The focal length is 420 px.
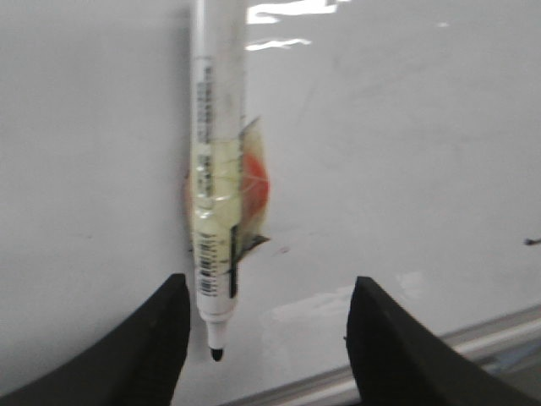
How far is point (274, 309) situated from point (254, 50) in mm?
104

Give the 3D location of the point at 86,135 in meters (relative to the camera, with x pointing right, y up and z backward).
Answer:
(-0.060, 0.016, -0.136)

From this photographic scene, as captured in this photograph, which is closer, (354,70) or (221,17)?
(221,17)

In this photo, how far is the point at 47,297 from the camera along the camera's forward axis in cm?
15.2

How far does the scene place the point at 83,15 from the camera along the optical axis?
0.124 m

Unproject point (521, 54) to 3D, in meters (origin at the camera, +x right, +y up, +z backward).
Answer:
(0.094, 0.050, -0.159)

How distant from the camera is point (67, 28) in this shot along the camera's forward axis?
12.4 cm

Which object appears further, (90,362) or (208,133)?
(208,133)

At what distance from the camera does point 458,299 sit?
0.197 m

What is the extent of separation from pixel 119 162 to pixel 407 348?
0.347ft

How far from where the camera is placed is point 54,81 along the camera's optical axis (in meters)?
0.129

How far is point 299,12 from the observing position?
13.6 centimetres

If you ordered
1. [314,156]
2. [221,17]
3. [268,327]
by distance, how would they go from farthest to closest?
[268,327]
[314,156]
[221,17]

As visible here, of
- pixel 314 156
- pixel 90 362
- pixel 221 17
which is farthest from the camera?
pixel 314 156

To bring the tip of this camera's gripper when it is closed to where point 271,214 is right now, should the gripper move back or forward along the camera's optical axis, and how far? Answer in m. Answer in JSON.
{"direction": "forward", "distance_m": 0.043}

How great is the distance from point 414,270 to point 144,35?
0.469 ft

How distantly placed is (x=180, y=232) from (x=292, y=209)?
0.141ft

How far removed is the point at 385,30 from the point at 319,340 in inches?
5.15

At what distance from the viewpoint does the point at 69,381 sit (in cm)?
6.4

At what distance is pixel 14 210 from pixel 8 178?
11 millimetres

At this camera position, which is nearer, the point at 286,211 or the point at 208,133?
the point at 208,133

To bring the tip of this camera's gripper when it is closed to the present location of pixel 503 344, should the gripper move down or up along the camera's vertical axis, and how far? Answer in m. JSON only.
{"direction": "down", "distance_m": 0.047}

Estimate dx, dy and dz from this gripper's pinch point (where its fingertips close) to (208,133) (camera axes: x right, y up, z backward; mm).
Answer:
(-18, 48, -4)

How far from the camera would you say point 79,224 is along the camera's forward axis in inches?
5.73

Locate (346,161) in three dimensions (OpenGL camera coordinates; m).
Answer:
(0.029, 0.009, -0.158)

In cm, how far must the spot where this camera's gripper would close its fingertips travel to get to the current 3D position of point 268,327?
6.7

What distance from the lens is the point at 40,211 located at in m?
0.141
